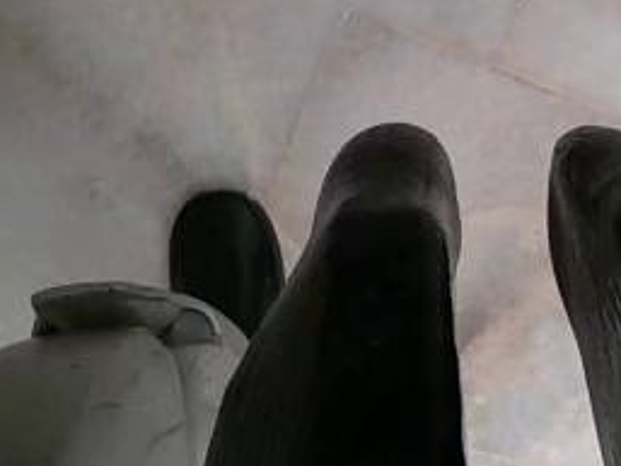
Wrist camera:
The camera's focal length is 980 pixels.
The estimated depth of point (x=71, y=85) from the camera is 25 in.
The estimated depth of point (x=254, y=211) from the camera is 25 in.
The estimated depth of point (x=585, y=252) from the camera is 3 in.
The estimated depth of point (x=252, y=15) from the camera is 25 in.
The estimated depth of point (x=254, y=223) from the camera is 25 in.
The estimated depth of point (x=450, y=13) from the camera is 25 in.
